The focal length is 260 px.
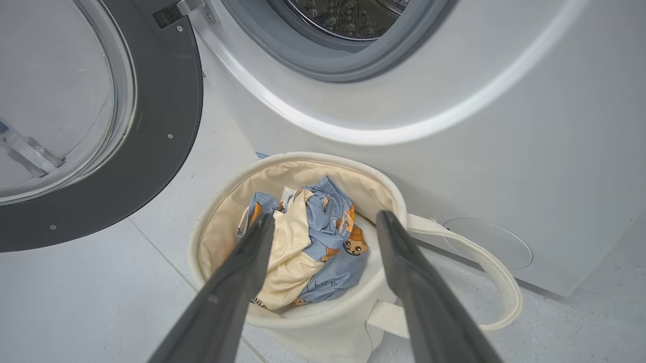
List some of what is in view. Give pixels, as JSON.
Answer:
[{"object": "drum", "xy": [353, 10]}]

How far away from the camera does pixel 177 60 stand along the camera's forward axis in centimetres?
37.3

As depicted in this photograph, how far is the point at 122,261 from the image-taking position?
73.8cm

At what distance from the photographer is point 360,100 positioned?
12.86 inches

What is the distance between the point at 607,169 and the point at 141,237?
99.6 cm

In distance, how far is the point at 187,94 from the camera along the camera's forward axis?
399 millimetres

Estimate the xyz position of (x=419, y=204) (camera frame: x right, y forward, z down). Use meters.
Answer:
(0.138, 0.372, 0.033)

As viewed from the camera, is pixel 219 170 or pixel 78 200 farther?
pixel 219 170

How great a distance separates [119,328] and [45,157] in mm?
464

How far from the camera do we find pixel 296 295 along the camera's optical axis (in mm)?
341

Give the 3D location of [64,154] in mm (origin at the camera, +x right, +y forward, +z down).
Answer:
(-344, 333, -36)

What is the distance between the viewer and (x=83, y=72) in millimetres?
313

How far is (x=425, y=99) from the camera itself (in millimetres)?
267

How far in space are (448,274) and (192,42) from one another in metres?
0.538

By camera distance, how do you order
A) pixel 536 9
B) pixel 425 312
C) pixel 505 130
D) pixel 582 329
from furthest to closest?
pixel 582 329
pixel 505 130
pixel 536 9
pixel 425 312

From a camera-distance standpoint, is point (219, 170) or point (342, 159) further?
point (219, 170)

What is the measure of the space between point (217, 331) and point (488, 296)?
1.441 ft

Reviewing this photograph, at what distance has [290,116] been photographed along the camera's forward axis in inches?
16.71
